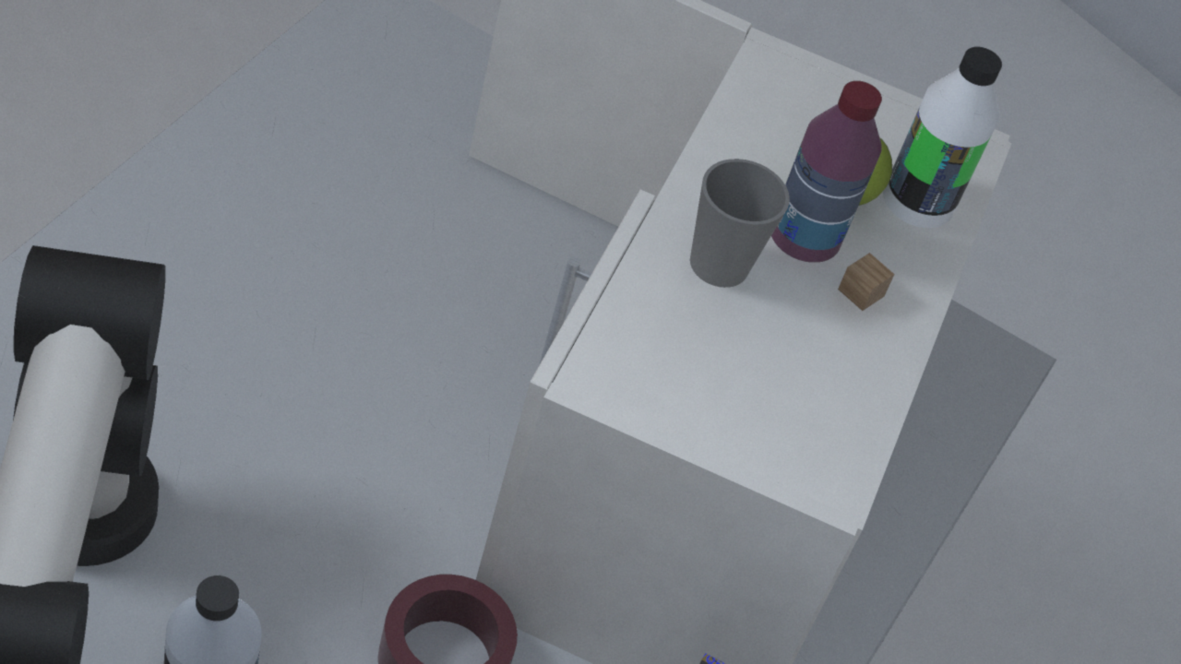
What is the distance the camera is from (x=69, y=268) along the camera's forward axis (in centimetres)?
146.0

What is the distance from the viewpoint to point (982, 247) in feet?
10.412

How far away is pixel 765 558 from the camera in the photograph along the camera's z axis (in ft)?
4.834

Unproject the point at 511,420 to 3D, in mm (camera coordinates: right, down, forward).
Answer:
(-71, 79, 1798)

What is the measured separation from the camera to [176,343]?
70.10 inches

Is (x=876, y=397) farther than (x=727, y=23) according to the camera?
No

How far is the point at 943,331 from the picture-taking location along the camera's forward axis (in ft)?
6.466

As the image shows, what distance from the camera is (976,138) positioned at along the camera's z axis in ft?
5.112

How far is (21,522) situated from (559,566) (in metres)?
0.420

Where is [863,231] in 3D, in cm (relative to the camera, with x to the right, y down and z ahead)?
(21.9, -8.0, 161.6)

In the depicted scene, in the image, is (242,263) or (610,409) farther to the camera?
(242,263)

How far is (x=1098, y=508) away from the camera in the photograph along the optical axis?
2875 mm

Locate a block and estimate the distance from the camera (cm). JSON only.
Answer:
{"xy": [865, 281], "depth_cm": 154.3}

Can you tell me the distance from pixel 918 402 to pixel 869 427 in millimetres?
433

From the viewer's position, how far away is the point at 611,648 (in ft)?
5.342

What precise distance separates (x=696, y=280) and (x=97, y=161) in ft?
5.288

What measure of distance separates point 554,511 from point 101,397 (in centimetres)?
34.7

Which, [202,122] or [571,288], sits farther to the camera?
[202,122]
